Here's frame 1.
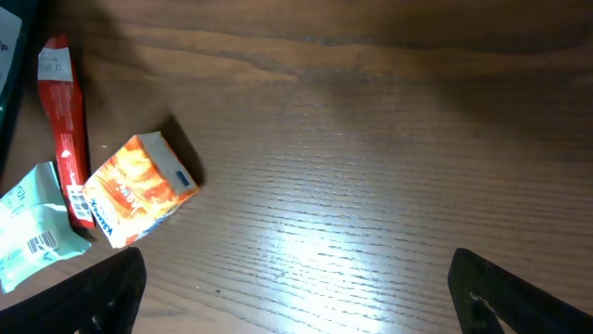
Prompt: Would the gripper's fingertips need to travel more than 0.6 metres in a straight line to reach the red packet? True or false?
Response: False.

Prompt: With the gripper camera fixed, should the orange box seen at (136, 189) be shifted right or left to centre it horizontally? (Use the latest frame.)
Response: Right.

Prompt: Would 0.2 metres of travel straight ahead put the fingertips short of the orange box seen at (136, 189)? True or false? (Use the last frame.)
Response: False.

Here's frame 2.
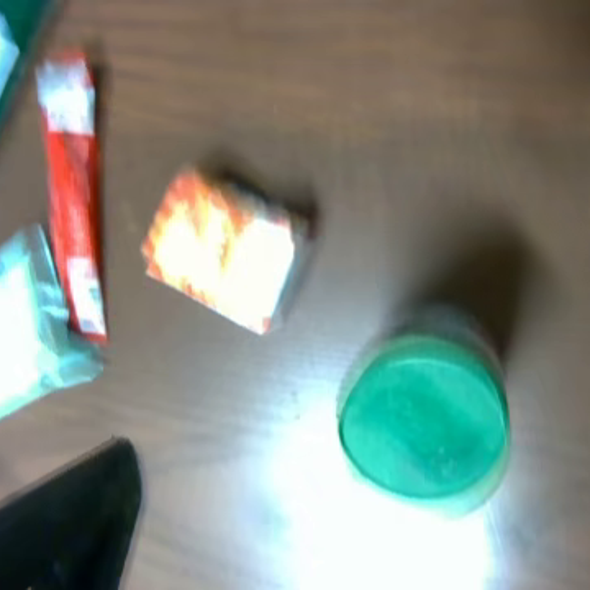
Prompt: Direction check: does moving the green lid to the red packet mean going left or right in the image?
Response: Left.

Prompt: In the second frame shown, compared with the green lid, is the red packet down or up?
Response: Up.

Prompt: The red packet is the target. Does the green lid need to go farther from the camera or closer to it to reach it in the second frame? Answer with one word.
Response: Farther.

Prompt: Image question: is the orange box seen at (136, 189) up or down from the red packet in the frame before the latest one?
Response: Down.

